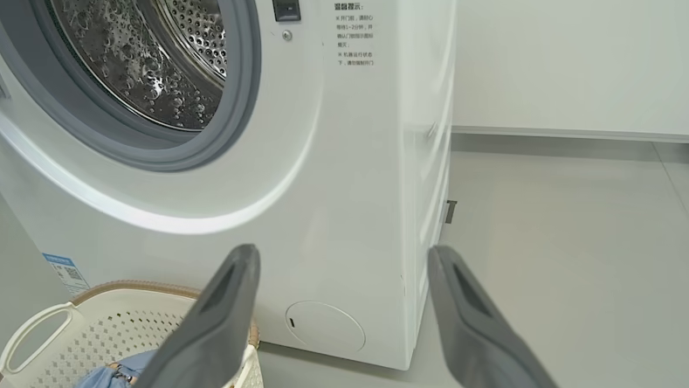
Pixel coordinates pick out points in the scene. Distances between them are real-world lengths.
How far is it from point column 292, row 76 over to point column 608, row 216?
Answer: 0.742 m
What's the camera depth reading for point column 608, row 216?
Answer: 0.859 m
Depth-wise, which is further back, point column 76, row 11 or point column 481, row 74?
Answer: point column 481, row 74
Of point column 679, row 200 and point column 292, row 76, which has the smaller depth?
Answer: point column 292, row 76
Determine whether point column 152, row 189 is positioned at a distance of less than 0.9 m from the camera.
Answer: yes
